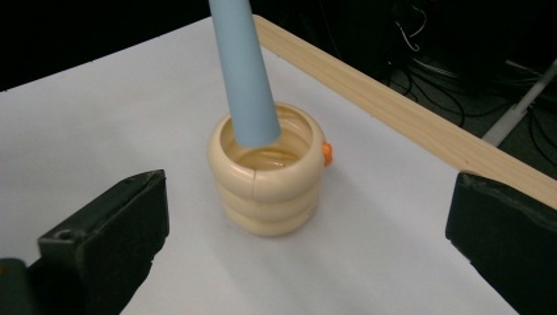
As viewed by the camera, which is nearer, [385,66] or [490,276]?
[490,276]

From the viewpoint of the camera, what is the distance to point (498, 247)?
0.069 m

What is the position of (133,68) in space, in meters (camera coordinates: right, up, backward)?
(-0.243, 0.149, -0.476)

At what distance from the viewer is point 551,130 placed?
1.291 meters

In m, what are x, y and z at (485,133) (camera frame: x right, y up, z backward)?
(0.948, 0.111, -1.296)

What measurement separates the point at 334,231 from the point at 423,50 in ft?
5.145

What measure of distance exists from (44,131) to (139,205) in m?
0.423

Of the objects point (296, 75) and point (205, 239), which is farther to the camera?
point (296, 75)

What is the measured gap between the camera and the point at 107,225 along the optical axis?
0.201 feet

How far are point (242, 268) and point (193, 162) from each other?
14.6cm

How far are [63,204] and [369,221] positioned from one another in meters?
0.334

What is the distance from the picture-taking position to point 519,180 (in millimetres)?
349

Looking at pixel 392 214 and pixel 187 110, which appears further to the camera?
pixel 187 110

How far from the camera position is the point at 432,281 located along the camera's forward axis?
25.7 cm

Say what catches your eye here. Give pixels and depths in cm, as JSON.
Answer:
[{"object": "small orange nub", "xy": [326, 152], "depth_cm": 23.8}]

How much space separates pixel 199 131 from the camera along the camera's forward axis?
0.382 meters

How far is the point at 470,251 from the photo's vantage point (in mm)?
78

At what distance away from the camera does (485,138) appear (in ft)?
4.052
